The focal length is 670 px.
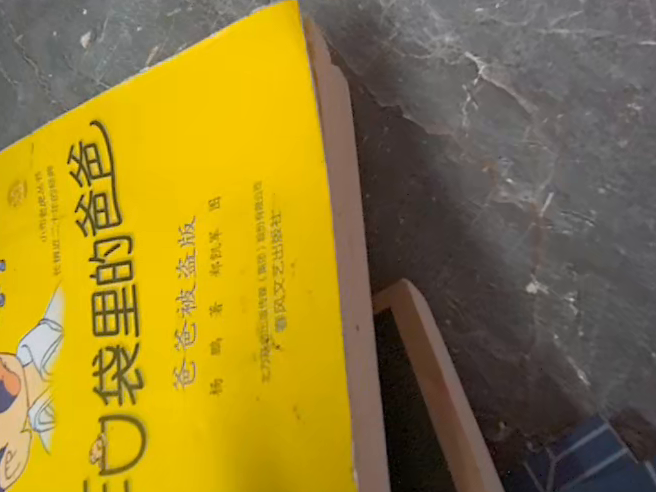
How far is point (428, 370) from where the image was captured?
0.151 metres

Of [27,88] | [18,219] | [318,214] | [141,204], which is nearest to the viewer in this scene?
[318,214]

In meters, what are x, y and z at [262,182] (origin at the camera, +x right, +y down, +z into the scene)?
(-0.015, -0.013, 0.144)

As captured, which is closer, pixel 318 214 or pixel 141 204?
pixel 318 214

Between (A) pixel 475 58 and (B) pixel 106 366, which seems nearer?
(B) pixel 106 366

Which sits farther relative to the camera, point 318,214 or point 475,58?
point 475,58

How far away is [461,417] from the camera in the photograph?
0.143m

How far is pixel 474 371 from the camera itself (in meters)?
0.170

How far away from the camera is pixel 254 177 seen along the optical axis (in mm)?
146

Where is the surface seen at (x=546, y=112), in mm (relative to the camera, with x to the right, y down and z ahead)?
(54, -32, 174)

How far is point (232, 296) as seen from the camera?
14.0cm

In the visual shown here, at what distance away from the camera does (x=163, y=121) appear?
163 millimetres

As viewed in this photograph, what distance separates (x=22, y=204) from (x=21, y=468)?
0.219ft

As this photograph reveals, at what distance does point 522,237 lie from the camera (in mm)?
171

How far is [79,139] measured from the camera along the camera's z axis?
17.6 cm

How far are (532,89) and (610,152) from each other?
24mm

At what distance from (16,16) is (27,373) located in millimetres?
149

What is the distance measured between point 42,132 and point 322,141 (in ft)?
0.305

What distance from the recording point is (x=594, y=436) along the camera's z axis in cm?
15.0

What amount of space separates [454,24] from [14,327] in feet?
0.459

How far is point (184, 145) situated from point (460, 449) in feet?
0.286

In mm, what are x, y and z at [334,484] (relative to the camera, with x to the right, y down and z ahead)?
(0, 38, 119)

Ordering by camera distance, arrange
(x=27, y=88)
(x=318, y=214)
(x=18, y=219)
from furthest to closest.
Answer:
(x=27, y=88), (x=18, y=219), (x=318, y=214)
